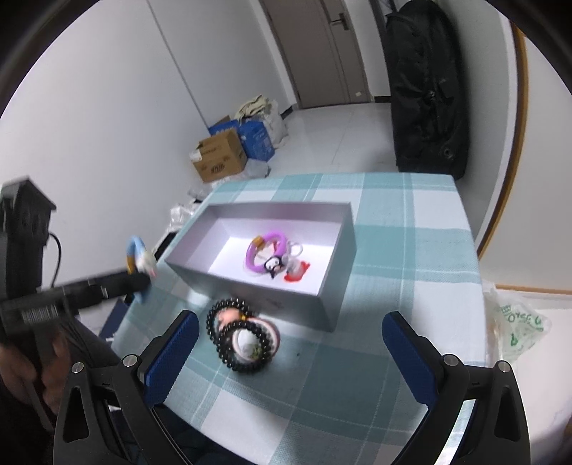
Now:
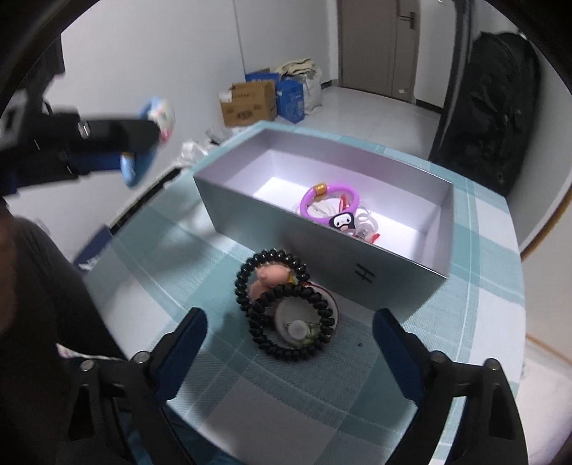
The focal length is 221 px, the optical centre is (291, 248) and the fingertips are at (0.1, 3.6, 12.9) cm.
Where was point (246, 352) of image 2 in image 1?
[223, 372]
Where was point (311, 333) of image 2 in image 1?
[257, 351]
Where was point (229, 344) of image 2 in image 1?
[212, 369]
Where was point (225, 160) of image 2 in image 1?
[185, 241]
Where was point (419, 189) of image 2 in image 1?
[327, 219]
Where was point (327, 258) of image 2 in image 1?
[256, 298]
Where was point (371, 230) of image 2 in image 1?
[298, 262]
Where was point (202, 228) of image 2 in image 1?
[183, 291]
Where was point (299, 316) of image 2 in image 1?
[248, 341]
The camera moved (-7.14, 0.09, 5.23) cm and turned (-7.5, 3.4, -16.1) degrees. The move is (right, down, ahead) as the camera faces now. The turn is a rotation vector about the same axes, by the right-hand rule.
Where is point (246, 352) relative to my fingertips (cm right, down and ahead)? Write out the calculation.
Match in image 1: (223, 372)
Lens distortion: too large to triangulate
Depth ≈ 13.1 cm
Right of the camera ≈ -2.9 cm
Down from the camera ≈ 6.8 cm
From the fingertips = (right, down, depth) - fingertips = (-2.9, 6.8, 13.1) - (0.1, 3.6, 12.9) = (-3.0, 3.2, 0.2) cm
Would the fingertips close on that exact spot? no
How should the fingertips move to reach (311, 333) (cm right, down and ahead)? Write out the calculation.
Match in image 1: (257, 351)
Lens distortion: too large to triangulate
Depth ≈ 12.4 cm
Right of the camera ≈ 1.2 cm
Down from the camera ≈ 5.1 cm
From the fingertips = (right, down, depth) - fingertips = (1.2, 5.1, 12.4) - (0.1, 3.6, 12.9) = (1.1, 1.5, -0.5) cm
Would the fingertips close on that exact spot? maybe
